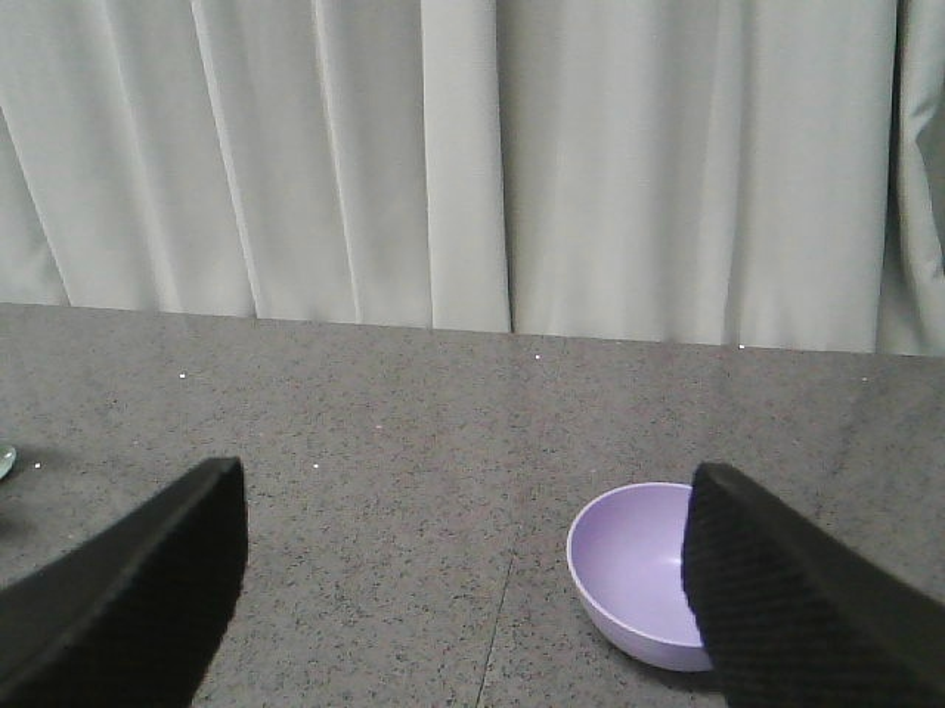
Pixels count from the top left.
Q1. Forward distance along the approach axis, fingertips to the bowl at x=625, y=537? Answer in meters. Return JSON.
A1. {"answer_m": 0.322}

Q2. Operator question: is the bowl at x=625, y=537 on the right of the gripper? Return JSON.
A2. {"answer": true}

